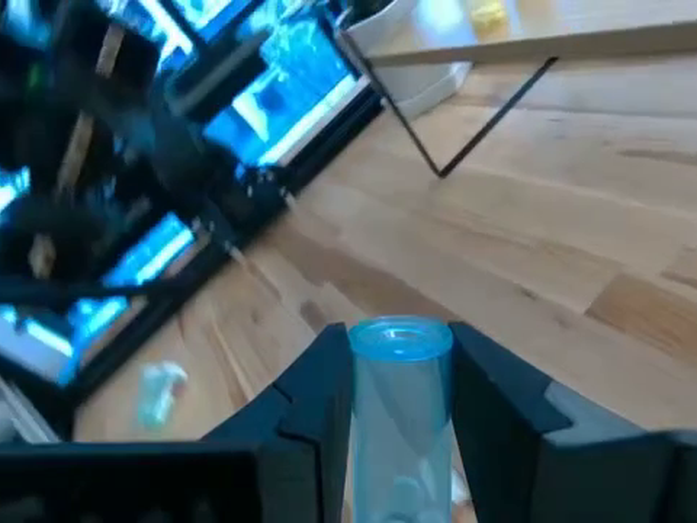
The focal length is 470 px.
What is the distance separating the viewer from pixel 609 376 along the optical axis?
0.842 ft

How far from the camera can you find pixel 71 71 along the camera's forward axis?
11.90 inches

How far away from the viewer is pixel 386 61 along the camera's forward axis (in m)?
0.383

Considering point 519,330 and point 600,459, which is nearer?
point 600,459

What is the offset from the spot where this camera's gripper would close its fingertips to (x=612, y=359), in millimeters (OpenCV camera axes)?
(137, 37, 153)

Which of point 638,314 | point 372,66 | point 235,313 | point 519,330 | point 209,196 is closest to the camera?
point 638,314

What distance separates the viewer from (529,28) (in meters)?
0.258

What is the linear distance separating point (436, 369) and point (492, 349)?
1.2cm

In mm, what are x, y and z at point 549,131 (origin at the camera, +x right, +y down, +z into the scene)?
(187, -121, 431)

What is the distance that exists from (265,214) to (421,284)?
0.333 metres

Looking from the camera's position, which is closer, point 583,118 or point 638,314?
point 638,314

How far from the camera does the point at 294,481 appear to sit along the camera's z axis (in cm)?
4.8

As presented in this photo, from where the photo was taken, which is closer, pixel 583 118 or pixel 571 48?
pixel 571 48

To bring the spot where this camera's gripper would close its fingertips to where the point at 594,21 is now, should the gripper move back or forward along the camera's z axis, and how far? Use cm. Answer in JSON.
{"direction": "forward", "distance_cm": 11.3}

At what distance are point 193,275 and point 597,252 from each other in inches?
20.23

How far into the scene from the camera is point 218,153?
2.062 ft

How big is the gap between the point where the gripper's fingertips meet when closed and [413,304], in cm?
28.3

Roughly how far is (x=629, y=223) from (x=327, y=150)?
0.455 meters

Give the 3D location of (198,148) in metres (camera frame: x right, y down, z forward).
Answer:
(-0.193, -0.145, 0.606)

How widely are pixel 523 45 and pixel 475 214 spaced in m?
0.179

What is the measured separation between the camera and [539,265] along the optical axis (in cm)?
33.8

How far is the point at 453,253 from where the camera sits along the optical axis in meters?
0.401

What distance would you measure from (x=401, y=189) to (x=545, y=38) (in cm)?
28.4

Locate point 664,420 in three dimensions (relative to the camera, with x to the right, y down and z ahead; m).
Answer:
(0.156, 0.079, 0.228)

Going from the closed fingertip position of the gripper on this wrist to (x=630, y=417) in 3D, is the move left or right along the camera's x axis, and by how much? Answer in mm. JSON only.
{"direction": "right", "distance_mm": 133}

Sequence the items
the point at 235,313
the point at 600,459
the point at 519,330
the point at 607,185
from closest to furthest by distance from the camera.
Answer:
the point at 600,459 < the point at 519,330 < the point at 607,185 < the point at 235,313

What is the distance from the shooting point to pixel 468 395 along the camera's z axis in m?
0.084
